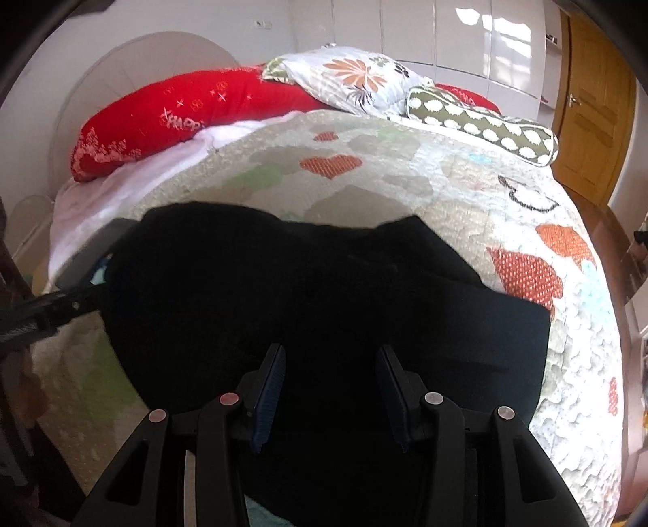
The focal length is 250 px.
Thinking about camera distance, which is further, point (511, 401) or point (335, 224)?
point (335, 224)

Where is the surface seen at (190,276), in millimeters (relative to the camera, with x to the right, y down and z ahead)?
(-102, -8, 171)

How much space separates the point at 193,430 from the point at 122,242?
9.23 inches

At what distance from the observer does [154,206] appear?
1.044 ft

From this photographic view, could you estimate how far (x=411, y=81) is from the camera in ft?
1.88

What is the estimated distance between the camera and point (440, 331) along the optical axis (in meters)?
0.14

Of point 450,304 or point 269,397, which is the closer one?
point 269,397

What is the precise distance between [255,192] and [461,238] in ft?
0.82

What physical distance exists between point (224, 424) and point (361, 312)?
0.334ft

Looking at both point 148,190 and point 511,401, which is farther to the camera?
point 148,190

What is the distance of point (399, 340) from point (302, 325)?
0.06m

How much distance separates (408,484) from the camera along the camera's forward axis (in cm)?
9.3

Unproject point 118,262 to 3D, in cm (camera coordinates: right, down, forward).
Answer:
(-20.0, -2.5, 18.0)

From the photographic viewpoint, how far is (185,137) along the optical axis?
0.58m

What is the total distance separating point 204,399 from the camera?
12.8 cm

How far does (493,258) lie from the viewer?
19.8 cm

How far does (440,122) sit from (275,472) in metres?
0.69

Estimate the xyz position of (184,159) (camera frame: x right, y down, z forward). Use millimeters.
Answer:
(-318, -289, 446)

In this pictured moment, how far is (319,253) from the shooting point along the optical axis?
17.6 centimetres

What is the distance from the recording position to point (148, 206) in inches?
12.71

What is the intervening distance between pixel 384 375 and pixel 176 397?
12.9 centimetres

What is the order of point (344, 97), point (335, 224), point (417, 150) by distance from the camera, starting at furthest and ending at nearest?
point (344, 97) → point (417, 150) → point (335, 224)

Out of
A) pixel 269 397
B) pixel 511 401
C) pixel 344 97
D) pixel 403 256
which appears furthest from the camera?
pixel 344 97
